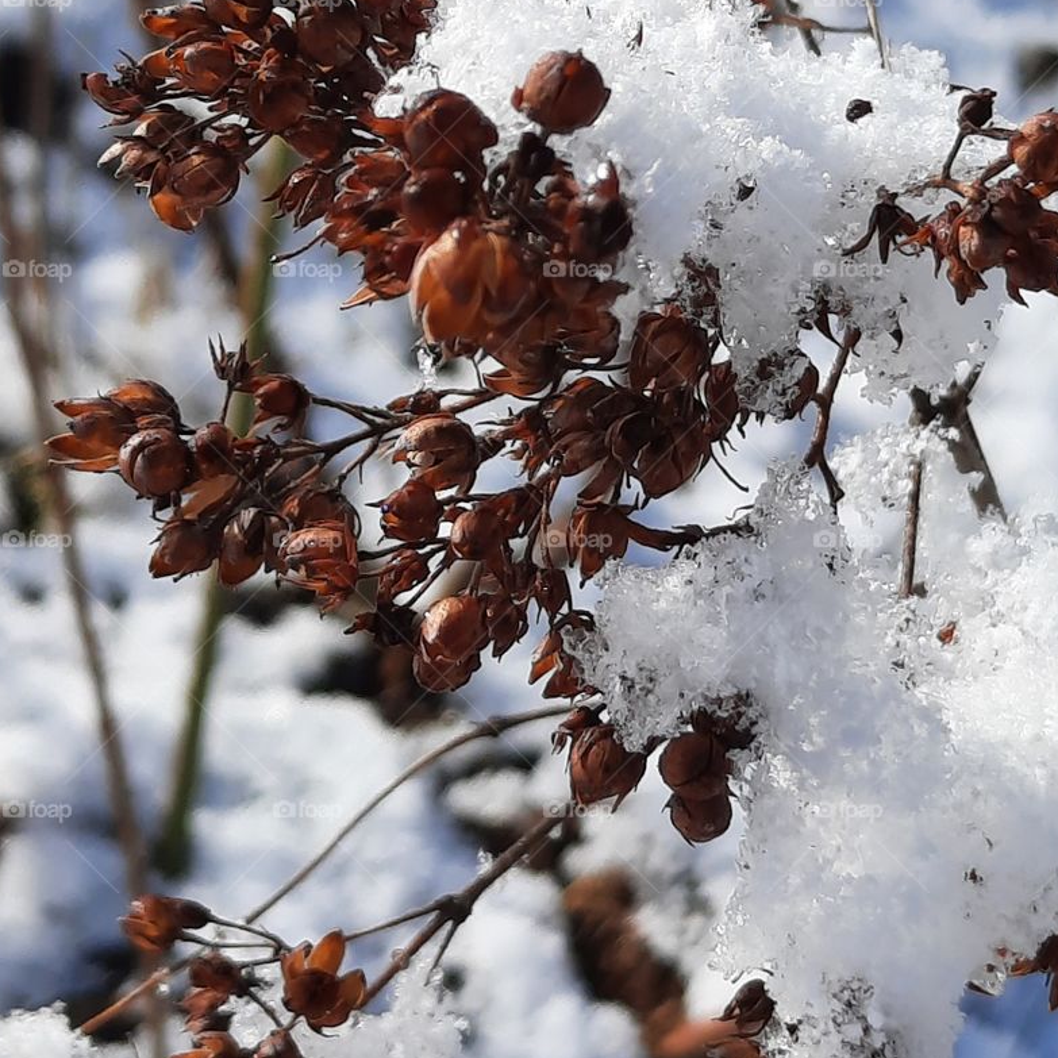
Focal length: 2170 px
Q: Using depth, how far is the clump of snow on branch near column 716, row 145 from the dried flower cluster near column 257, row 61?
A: About 0.03m, straight-line.
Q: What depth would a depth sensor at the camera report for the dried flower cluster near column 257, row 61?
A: Roughly 0.15m.
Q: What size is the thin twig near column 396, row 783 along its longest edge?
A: Roughly 0.03m at its longest.
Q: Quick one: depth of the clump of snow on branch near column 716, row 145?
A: The camera is 0.14m from the clump of snow on branch near column 716, row 145.
